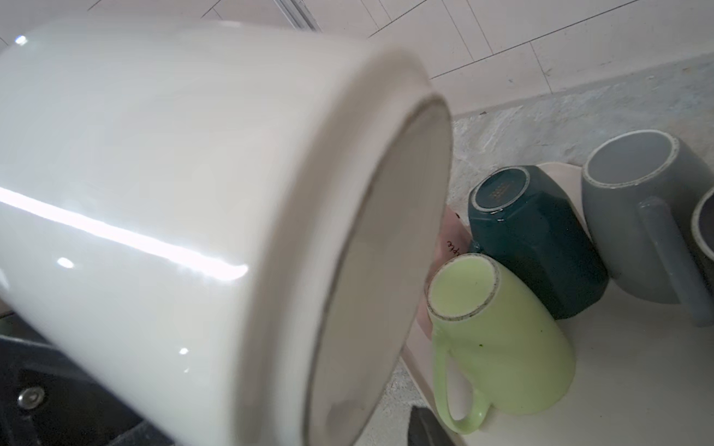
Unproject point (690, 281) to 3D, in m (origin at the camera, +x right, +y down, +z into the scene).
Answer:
(0.198, 0.033, 0.236)

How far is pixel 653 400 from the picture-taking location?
25.5 cm

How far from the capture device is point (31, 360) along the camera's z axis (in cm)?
11.2

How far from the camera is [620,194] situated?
0.826 feet

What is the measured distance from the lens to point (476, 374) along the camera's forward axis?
0.915 feet

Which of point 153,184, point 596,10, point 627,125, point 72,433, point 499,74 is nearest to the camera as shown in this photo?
point 153,184

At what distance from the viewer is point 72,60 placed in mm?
61

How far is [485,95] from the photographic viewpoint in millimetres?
672

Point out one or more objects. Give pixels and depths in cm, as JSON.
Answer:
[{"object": "grey mug", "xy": [636, 218], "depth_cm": 25.1}]

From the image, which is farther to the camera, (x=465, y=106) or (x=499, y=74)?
(x=465, y=106)

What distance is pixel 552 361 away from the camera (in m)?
0.278

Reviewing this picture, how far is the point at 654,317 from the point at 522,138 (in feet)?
0.994

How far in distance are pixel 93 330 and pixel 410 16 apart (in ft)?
2.292

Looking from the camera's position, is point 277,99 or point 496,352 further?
point 496,352

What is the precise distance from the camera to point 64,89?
0.192 ft

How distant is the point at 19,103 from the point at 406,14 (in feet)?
2.245

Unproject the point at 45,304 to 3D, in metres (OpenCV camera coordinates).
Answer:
(-0.054, 0.013, 0.059)

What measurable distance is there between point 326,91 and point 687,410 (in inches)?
12.17
